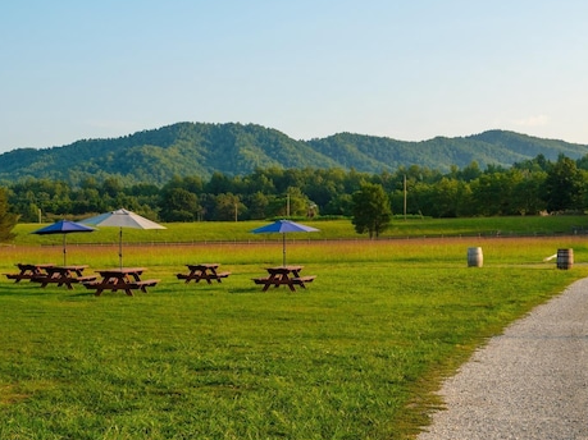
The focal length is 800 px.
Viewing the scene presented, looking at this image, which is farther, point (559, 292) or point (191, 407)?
point (559, 292)

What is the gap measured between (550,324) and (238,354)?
19.7 feet

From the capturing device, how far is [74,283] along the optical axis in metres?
23.8

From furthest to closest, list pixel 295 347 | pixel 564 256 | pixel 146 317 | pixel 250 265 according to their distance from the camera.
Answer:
pixel 250 265
pixel 564 256
pixel 146 317
pixel 295 347

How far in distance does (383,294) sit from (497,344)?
7.83 metres

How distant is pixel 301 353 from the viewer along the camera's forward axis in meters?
10.5

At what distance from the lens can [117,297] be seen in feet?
63.8

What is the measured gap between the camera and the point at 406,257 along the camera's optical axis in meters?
36.9

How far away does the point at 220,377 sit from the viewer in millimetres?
8883

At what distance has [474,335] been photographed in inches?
488

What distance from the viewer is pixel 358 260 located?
3680 cm

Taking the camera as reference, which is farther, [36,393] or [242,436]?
[36,393]

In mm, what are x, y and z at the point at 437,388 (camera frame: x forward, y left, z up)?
(8374, -1516, -1781)

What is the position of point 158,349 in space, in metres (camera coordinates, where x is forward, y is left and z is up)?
(11.08, 1.86, -1.79)

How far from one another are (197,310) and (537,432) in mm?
10598

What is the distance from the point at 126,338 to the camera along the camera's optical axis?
12286 mm

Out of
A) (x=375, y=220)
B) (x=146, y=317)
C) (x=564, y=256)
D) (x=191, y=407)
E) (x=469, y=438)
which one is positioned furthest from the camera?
(x=375, y=220)

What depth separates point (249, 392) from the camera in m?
8.15

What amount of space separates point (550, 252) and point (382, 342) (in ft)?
103

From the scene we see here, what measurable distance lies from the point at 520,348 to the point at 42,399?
6398mm

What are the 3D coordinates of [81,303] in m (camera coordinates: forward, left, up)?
(18.01, 4.71, -1.86)

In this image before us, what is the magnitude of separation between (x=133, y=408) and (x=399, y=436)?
2.56m

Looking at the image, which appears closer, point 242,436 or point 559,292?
point 242,436
